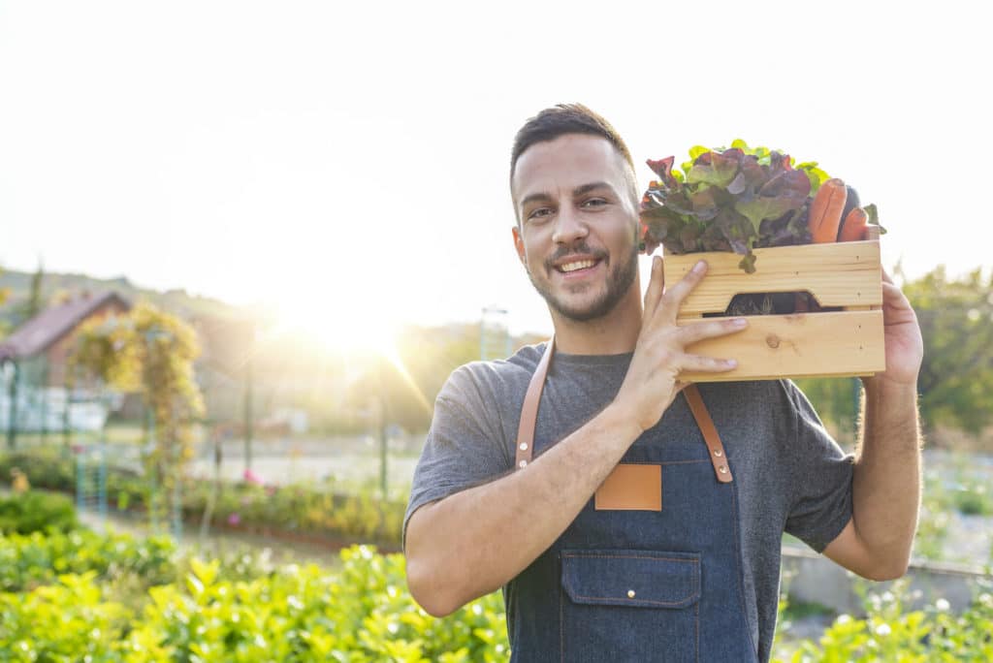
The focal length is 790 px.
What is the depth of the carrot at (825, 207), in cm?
147.8
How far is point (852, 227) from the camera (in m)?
1.486
